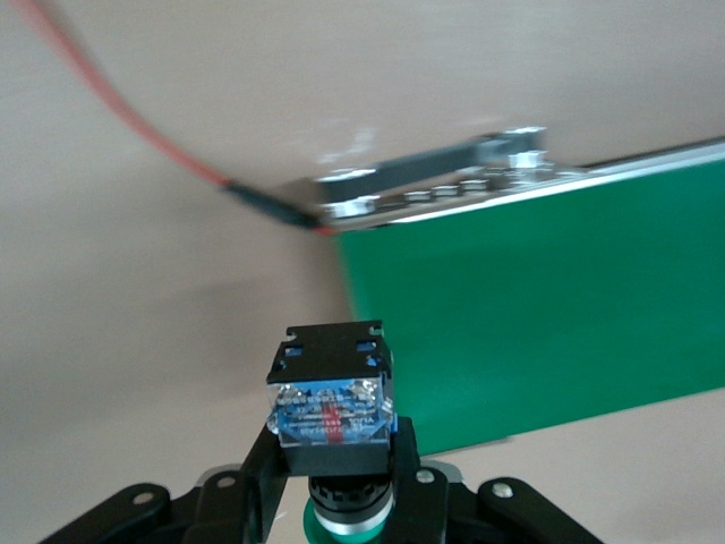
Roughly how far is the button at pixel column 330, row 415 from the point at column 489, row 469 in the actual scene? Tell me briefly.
Roughly 29.7 cm.
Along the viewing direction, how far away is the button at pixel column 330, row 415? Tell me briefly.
13.4 cm, roughly.
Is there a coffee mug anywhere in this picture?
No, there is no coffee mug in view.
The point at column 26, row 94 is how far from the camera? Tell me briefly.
Close to 23.7 cm.
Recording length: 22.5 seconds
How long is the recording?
The recording is 22.5 seconds long.
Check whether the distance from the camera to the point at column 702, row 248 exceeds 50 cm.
no
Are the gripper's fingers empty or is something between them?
Something is between them: a black part with a see-through blue section.
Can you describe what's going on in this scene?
A black gripper is at the bottom of the view, with a black and clear-blue electrical part between its fingers. Behind it is a flat green panel with a metal edge and a dark bar-like fitting, and a red cable runs off to the upper left. The surface behind everything is a plain pale colour.
